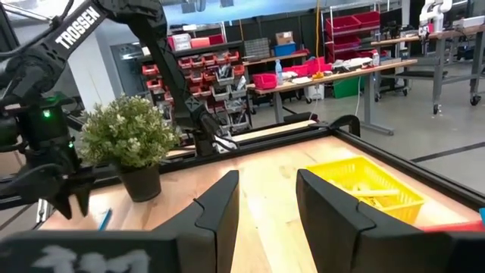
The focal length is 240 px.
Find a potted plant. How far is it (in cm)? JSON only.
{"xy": [129, 139], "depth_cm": 45.5}
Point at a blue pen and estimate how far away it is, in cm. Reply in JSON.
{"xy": [107, 218], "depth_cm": 48.8}
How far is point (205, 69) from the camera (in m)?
2.306
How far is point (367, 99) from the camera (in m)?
2.985
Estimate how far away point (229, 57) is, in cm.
227.4
